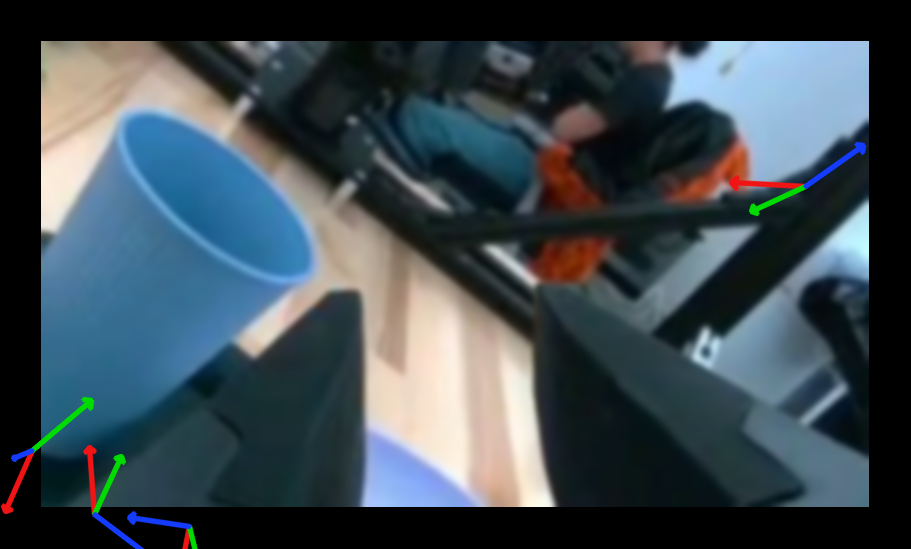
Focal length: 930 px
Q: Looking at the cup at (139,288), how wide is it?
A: I'd estimate 6.5 centimeters.
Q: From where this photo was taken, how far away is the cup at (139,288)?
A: Maybe 28.3 centimeters.
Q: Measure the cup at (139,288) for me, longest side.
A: close to 12.2 centimeters
